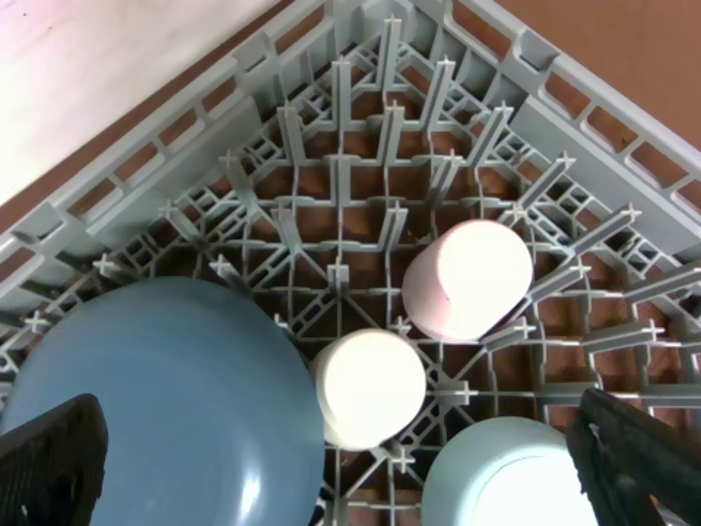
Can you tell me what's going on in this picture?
A grey plastic dish rack with rows of prongs holds a large rounded blue item and several smaller pale, cup-like items, with dark gripper fingers at the lower edges.
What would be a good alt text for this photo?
Close-up view from above of pastel dishware in a grey pronged rack.
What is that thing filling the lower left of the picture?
It's a large, smooth, rounded blue item that looks like an upside-down bowl.
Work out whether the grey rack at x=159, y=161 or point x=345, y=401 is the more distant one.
the grey rack at x=159, y=161
